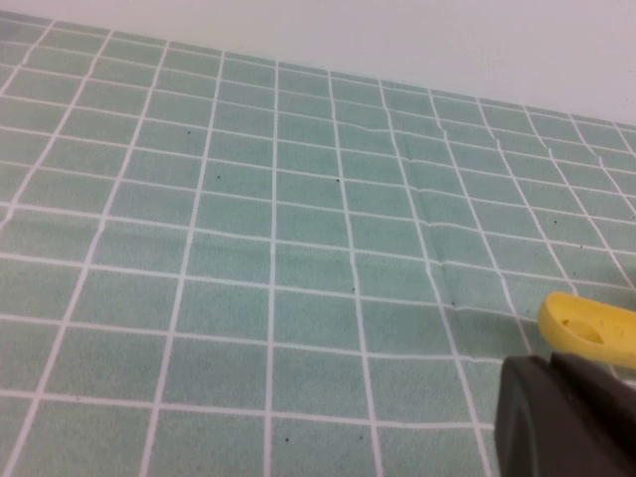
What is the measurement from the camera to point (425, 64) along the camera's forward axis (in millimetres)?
570

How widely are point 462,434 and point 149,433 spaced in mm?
139

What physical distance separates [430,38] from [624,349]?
35.0cm

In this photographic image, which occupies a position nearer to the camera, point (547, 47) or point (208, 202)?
point (208, 202)

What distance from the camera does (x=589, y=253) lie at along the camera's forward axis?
412 millimetres

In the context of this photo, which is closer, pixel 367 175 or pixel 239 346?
pixel 239 346

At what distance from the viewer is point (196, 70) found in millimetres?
519

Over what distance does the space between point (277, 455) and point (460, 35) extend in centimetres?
43.7

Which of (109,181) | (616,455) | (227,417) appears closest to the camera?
(616,455)

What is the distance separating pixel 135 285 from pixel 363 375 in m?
0.127

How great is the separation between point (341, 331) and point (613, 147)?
0.376 m

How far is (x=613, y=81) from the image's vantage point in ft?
1.917

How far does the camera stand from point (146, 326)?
11.63 inches

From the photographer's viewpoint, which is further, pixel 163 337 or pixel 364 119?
pixel 364 119

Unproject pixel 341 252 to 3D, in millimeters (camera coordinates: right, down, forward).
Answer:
(16, 4, 364)

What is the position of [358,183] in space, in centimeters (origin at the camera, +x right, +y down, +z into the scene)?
(3.1, -4.5, 42.8)

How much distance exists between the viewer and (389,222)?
1.306 feet

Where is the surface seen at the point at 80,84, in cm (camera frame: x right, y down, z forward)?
(-17.9, -12.4, 46.3)

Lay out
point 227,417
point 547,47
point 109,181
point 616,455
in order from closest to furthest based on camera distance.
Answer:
point 616,455
point 227,417
point 109,181
point 547,47

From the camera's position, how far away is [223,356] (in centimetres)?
28.9

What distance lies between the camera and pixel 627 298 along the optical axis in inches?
15.04

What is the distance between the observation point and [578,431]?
8.3 cm

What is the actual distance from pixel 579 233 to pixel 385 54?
0.248 m
